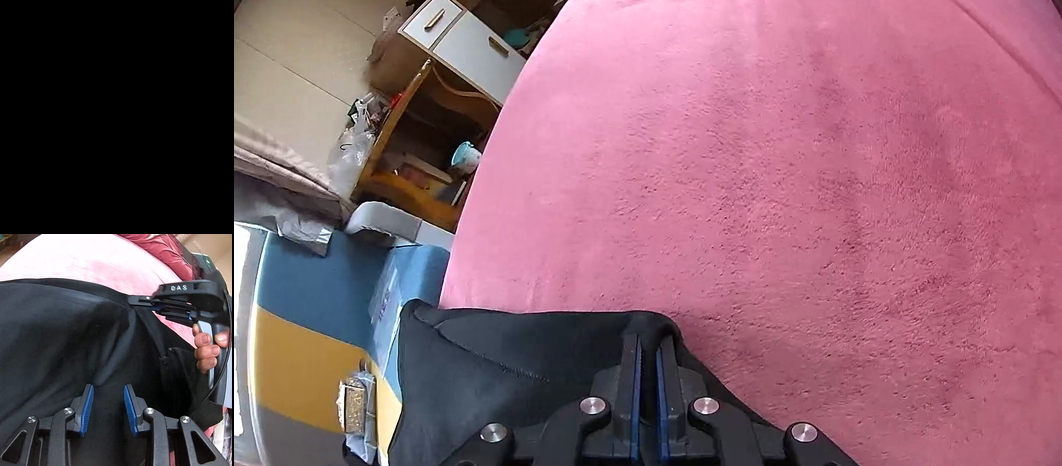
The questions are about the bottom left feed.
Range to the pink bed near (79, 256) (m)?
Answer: 0.220m
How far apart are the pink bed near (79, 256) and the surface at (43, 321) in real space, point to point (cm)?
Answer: 22.7cm
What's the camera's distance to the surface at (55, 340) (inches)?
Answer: 4.2in
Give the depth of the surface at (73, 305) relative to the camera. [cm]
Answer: 12.2cm
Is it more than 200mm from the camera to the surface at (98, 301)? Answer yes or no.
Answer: no
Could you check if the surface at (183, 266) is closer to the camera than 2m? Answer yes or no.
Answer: yes
